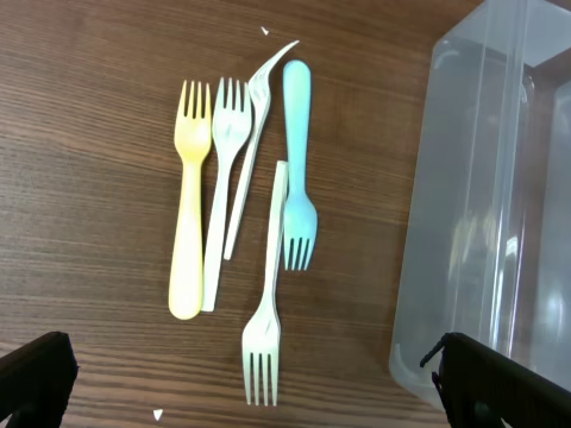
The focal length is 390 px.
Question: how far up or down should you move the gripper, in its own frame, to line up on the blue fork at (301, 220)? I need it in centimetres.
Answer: Down by 5.2 centimetres

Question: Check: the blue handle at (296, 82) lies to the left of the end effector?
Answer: No

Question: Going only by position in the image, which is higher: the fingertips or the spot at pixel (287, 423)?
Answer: The fingertips

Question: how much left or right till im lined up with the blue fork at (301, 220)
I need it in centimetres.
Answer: Right by 3.1 centimetres

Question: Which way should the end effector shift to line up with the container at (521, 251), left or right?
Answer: Right

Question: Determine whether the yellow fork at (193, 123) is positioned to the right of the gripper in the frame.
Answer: No

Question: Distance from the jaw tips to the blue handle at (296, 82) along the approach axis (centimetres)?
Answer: 23.5 centimetres

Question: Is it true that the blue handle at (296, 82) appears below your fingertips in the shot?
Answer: No

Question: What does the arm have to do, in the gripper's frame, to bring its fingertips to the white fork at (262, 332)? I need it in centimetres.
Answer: Right by 0.3 centimetres, then down by 11.6 centimetres, then forward by 13.0 centimetres

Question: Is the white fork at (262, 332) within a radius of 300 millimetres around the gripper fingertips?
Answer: Yes

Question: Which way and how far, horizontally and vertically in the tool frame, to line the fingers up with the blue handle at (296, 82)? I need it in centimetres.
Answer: Right by 2.9 centimetres, then up by 3.4 centimetres

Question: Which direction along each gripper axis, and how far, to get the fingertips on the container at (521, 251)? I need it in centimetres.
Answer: Right by 23.1 centimetres, then down by 10.4 centimetres, then forward by 21.7 centimetres

